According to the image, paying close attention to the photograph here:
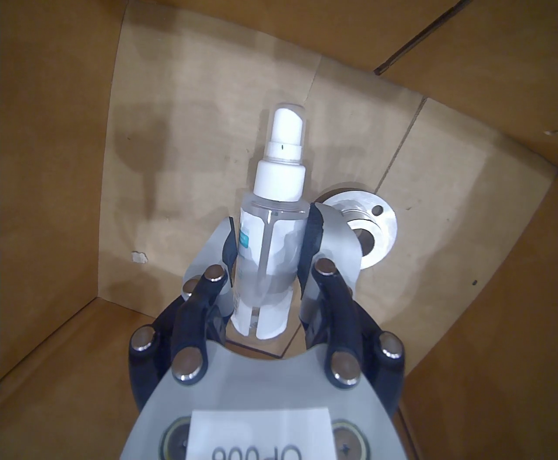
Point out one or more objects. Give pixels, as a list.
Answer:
- round metal flange (375, 230)
- cardboard box (64, 174)
- clear spray bottle (279, 174)

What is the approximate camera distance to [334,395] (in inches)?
2.17

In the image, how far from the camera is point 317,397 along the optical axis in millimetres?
55

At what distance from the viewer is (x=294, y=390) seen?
56mm

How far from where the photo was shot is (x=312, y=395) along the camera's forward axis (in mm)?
55
